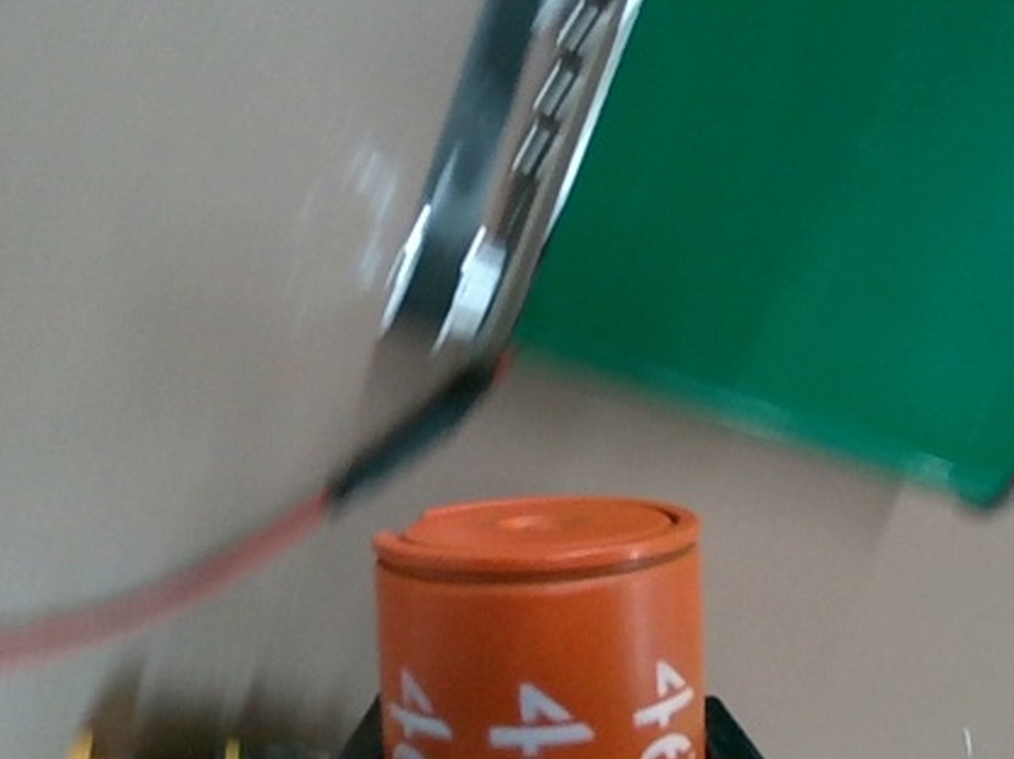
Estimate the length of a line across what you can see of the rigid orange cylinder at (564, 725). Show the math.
True size ≈ 4.1 cm
Opposite edges: (382, 731), (702, 722)
Apparent size = √((702 - 382)² + (731 - 722)²) = 320 px
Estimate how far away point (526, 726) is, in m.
0.108
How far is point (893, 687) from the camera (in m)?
0.358
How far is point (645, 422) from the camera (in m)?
0.301
